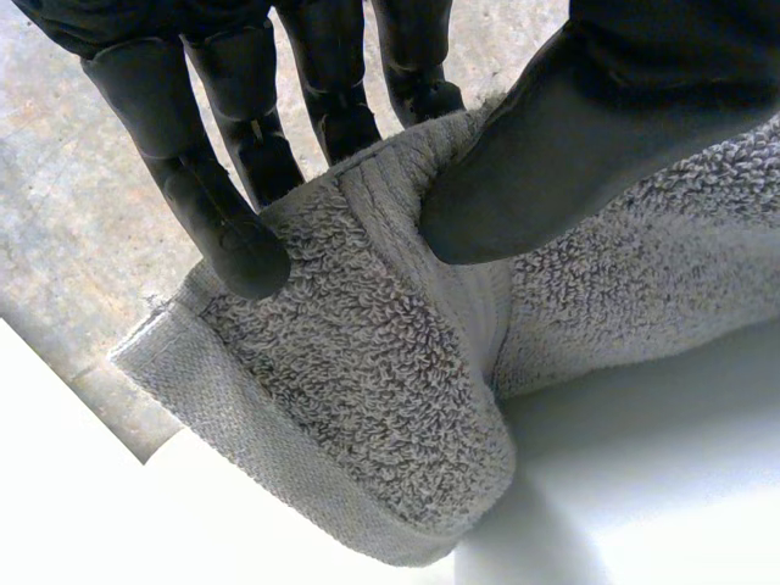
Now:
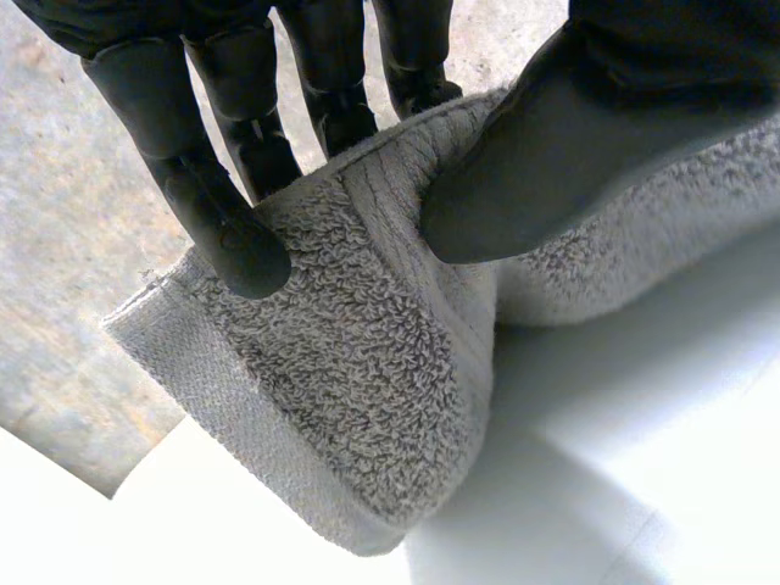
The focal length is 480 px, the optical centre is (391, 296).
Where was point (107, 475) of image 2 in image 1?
[144, 441]
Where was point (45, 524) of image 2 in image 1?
[85, 477]
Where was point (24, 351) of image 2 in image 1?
[91, 315]
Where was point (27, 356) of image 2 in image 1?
[93, 320]
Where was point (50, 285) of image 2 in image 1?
[123, 259]
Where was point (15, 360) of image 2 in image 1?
[82, 321]
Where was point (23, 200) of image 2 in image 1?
[114, 179]
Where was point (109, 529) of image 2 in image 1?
[137, 493]
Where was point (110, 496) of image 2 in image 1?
[144, 461]
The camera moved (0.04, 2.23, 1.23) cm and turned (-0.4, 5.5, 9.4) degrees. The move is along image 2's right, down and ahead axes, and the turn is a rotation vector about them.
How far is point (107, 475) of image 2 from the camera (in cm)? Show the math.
Match in image 1: (144, 441)
Lens distortion: small
Without the rotation = (144, 441) rotated by (0.4, -5.5, -9.4) degrees = (112, 489)
Shift in y = 489 - 475 = 14 px
Pixels from centre = 489 - 296 = 193 px
Depth = (focal length · move down - pixels from centre · move ahead) / shift = (480 · 2.23 - 193 · 1.23) / 14 = (1070.4 - 237.39) / 14 = 833.01 / 14 = 59.5 cm
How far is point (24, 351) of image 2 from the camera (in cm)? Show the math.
Match in image 1: (91, 315)
Lens distortion: small
Without the rotation = (91, 315) rotated by (0.4, -5.5, -9.4) degrees = (31, 369)
Shift in y = 369 - 351 = 18 px
Pixels from centre = 369 - 296 = 73 px
Depth = (focal length · move down - pixels from centre · move ahead) / shift = (480 · 2.23 - 73 · 1.23) / 18 = (1070.4 - 89.79) / 18 = 980.61 / 18 = 54.5 cm
